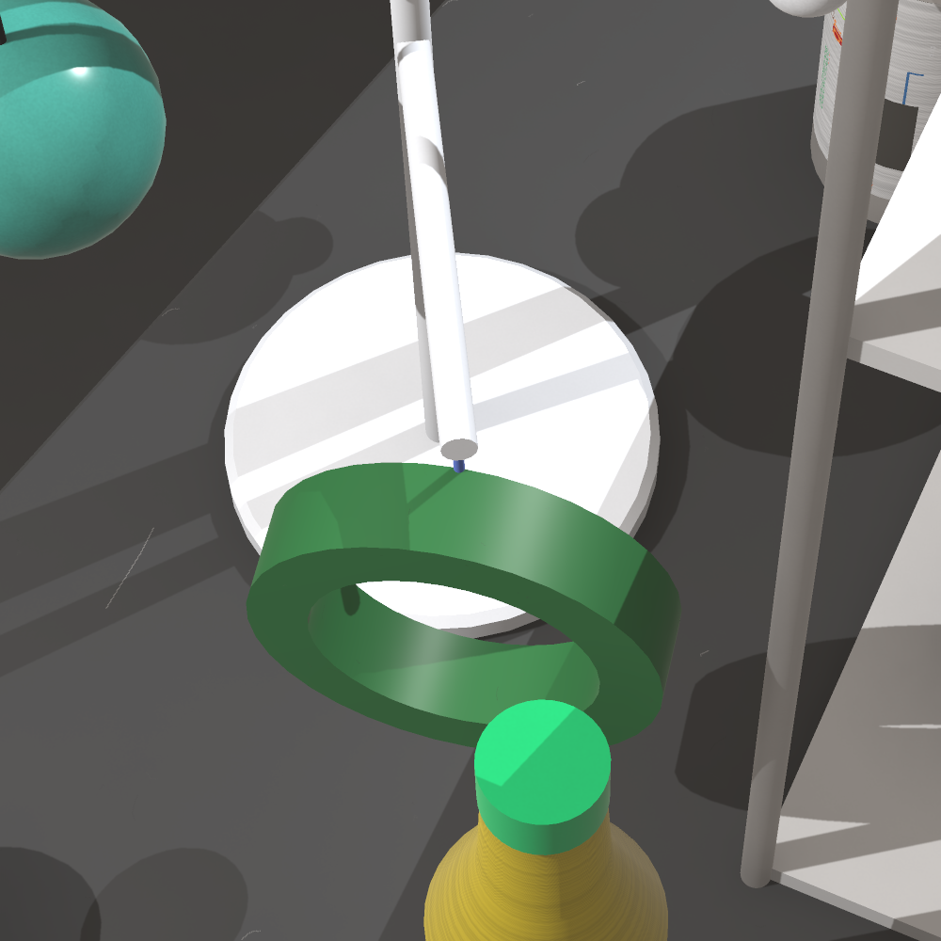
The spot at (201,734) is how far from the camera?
93.8 cm.
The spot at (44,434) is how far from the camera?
191.4 cm.
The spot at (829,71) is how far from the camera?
98.3 cm.
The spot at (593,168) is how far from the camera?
103.7 cm.
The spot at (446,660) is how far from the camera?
82.4 cm.
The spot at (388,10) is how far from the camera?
206.9 cm.
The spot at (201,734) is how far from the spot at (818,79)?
29.2 cm.
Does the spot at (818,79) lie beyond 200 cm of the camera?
No.
